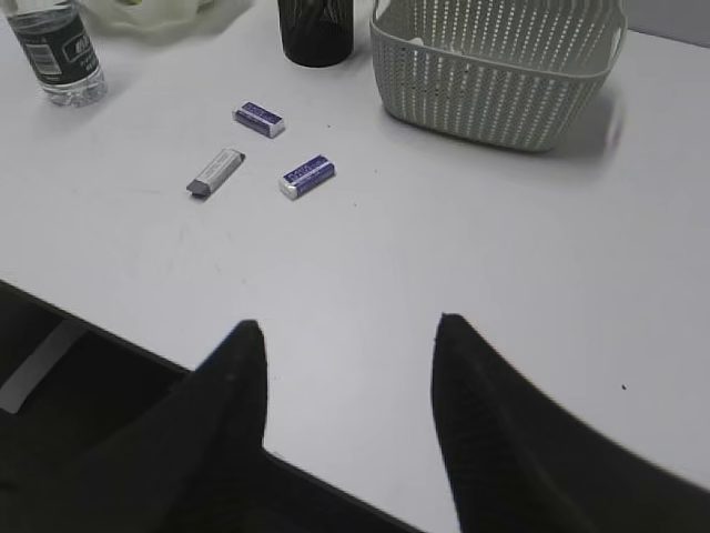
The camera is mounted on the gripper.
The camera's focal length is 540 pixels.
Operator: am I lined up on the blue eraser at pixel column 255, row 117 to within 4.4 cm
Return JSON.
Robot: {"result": false}
